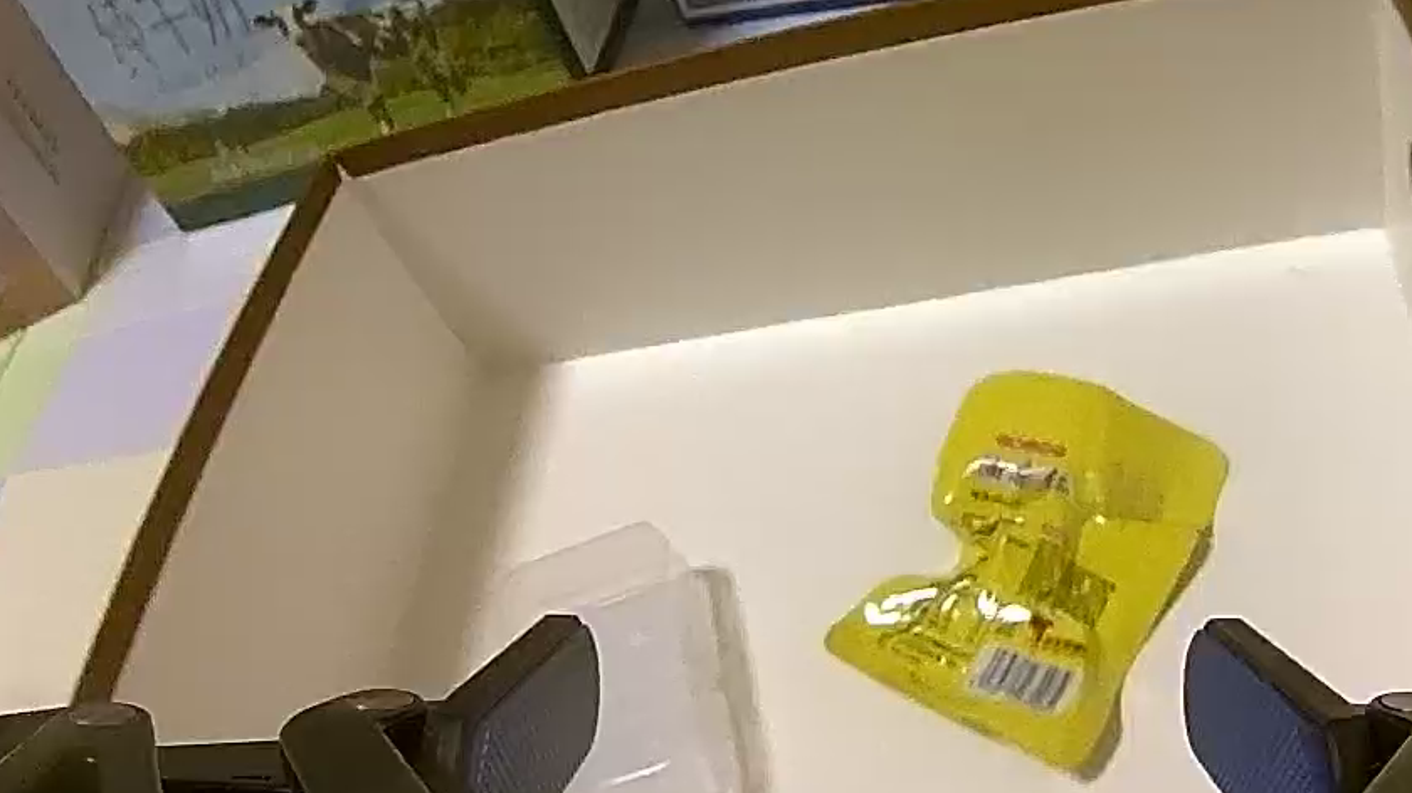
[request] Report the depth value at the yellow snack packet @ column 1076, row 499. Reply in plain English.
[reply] Roughly 34.1 centimetres.
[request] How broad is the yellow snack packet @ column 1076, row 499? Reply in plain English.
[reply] roughly 7.1 centimetres
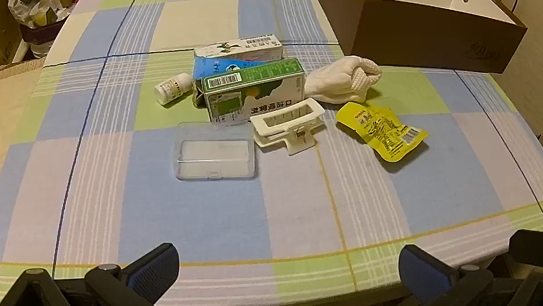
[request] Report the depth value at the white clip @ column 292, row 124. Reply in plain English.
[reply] Roughly 36.5 centimetres.
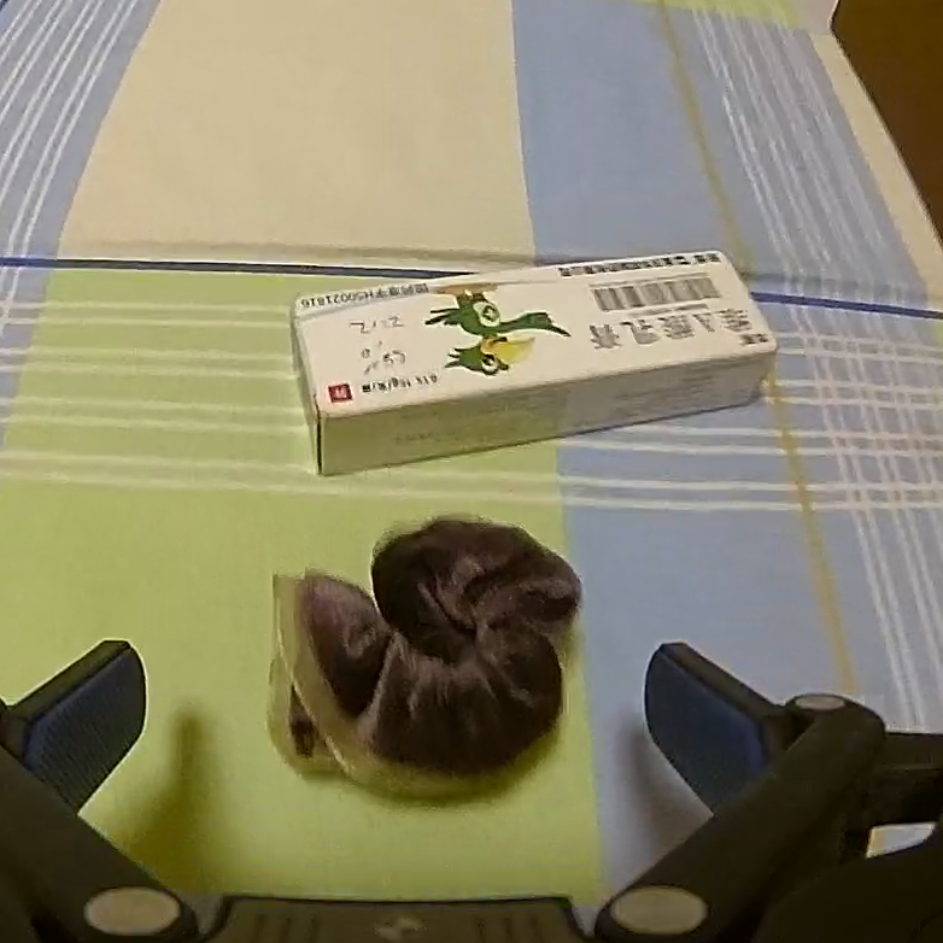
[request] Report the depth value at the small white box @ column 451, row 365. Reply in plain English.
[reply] Roughly 21.6 centimetres.
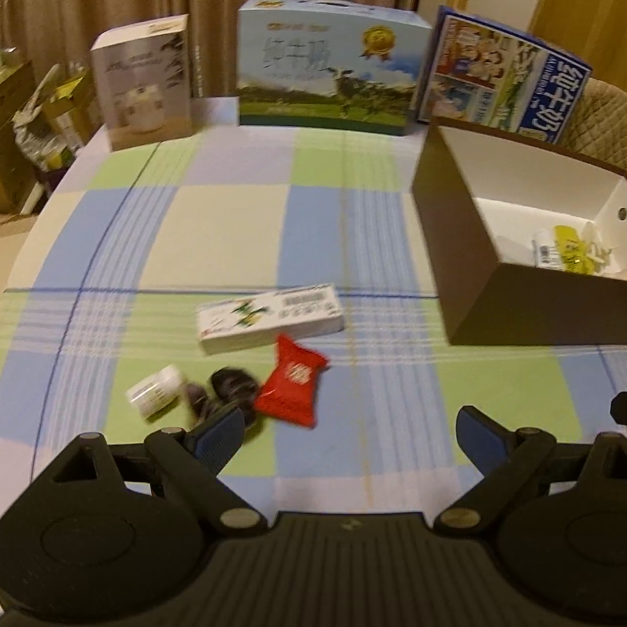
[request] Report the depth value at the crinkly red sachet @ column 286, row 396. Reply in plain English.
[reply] Roughly 28.1 centimetres.
